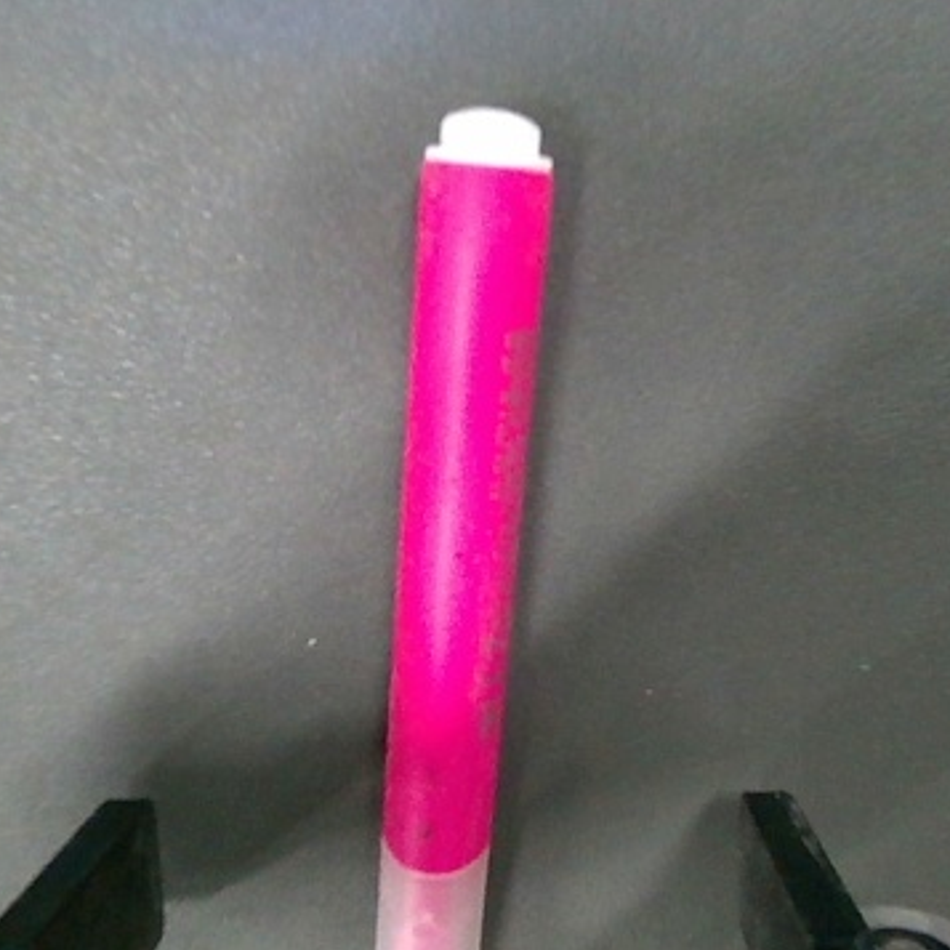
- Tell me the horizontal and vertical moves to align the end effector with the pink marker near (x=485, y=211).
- right: 0.6 cm; up: 9.7 cm
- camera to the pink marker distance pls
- 12.1 cm
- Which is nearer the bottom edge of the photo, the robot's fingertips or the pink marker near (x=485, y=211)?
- the robot's fingertips
